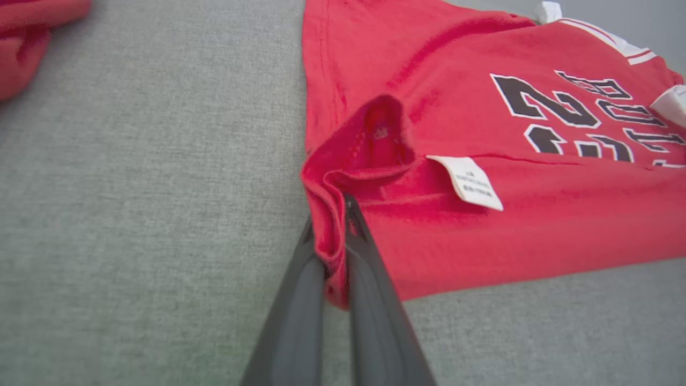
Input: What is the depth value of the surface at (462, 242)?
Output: 0.121 m
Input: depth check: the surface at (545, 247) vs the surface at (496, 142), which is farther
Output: The surface at (496, 142)
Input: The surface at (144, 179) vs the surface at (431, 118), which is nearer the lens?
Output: The surface at (144, 179)
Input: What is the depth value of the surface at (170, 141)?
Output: 0.116 m
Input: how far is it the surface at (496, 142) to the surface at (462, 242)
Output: 0.073 m
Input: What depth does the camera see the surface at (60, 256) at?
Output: 0.089 m
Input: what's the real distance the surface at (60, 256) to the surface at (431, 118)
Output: 0.181 m
